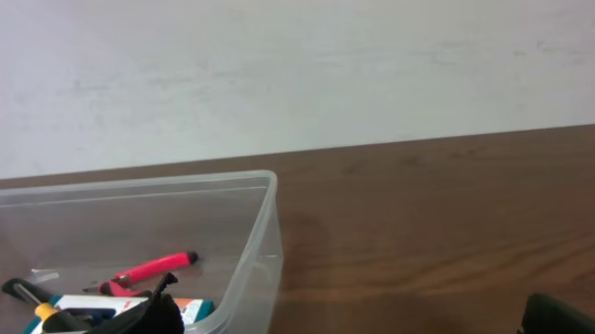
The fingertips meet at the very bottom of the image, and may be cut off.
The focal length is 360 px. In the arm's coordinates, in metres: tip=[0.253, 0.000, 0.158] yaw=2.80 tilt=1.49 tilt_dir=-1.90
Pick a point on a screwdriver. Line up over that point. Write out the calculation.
Screwdriver: pixel (59, 321)
Spot straight below the gripper: below the image
Offset right in the image ≈ -0.226 m
Offset up in the image ≈ 0.114 m
Image right, in the arm's axes = (cos(yaw), sin(yaw)) = (cos(2.80), sin(2.80)) = (-0.942, 0.335)
Image up, in the arm's axes = (-sin(yaw), cos(yaw)) = (-0.335, -0.942)
Move = offset right * image right + offset up * image up = -0.226 * (-0.942, 0.335) + 0.114 * (-0.335, -0.942) = (0.175, -0.183) m
New position = tip + move = (0.253, 0.000) + (0.175, -0.183) = (0.428, -0.183) m
Distance to move = sqrt(0.175^2 + (-0.183)^2) = 0.253 m
Lined up before the move (within 0.02 m)? 0.253 >= 0.02, so no
